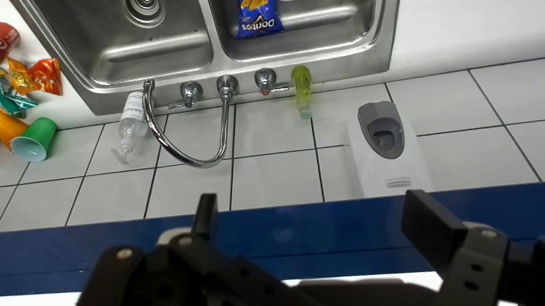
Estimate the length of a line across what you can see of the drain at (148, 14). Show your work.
Actual size ≈ 10.2 cm
Opposite edges: (125, 14), (165, 14)
Size in the image = 165 - 125 = 40 px
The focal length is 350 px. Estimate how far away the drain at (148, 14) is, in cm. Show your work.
Distance from the camera = focal length * actual size / size in the image = 350 * 10.2 / 40 = 89.2 cm
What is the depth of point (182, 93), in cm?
92.2
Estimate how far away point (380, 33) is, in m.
0.771
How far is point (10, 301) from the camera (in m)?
0.345
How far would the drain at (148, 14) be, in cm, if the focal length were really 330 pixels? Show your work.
Distance from the camera = focal length * actual size / size in the image = 330 * 10.2 / 40 = 84.1 cm
